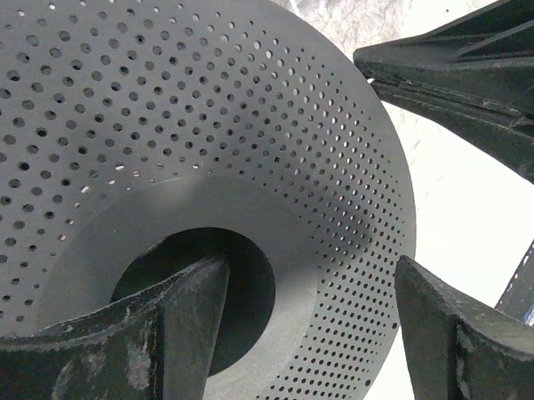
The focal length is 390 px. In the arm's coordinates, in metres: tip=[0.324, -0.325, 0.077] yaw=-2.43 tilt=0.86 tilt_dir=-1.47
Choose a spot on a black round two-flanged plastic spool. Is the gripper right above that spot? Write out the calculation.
Black round two-flanged plastic spool: pixel (172, 124)
Where the gripper would land: (309, 260)
Error right in the image: about -0.048 m
Error up in the image: about 0.051 m
Image right, in the arm's axes = (cos(yaw), sin(yaw)) = (cos(-2.43), sin(-2.43)) = (-0.757, -0.653)
Image up, in the arm's axes = (-sin(yaw), cos(yaw)) = (0.653, -0.757)
Move = error right * image right + error up * image up = -0.048 * (-0.757, -0.653) + 0.051 * (0.653, -0.757) = (0.070, -0.007) m
New position = tip + move = (0.324, -0.325) + (0.070, -0.007) = (0.394, -0.332) m
Distance to move = sqrt(0.070^2 + (-0.007)^2) = 0.070 m
Lined up (within 0.02 m)? 0.070 >= 0.02, so no
